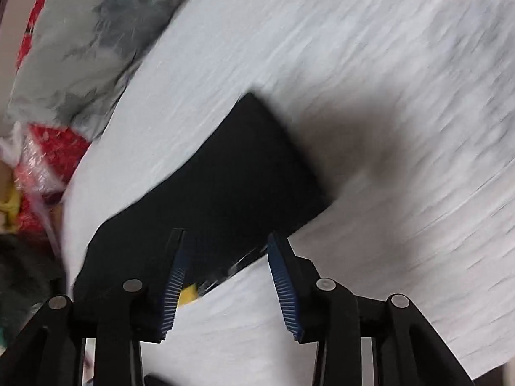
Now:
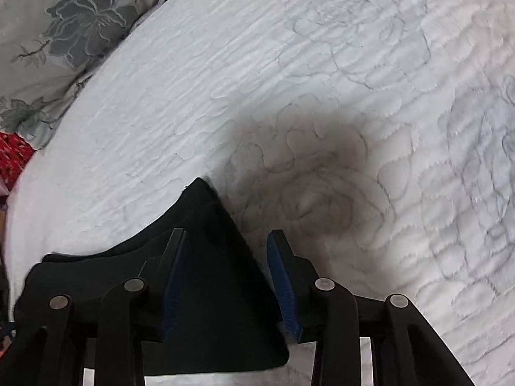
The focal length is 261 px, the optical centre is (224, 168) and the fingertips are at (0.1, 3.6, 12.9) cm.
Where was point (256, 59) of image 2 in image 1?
[277, 39]
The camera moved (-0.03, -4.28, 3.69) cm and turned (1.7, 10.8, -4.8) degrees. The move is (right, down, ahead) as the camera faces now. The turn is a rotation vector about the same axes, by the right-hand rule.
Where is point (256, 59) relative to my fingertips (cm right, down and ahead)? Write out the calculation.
In image 1: (277, 39)
Lens distortion: too large to triangulate
Estimated depth ≈ 17.0 cm
Right of the camera ≈ 2.2 cm
Down from the camera ≈ -7.6 cm
From the fingertips = (right, down, depth) - fingertips = (2.2, -7.6, 17.0) - (0.1, 3.6, 12.9) = (2.1, -11.2, 4.1) cm
Between the fingers? no
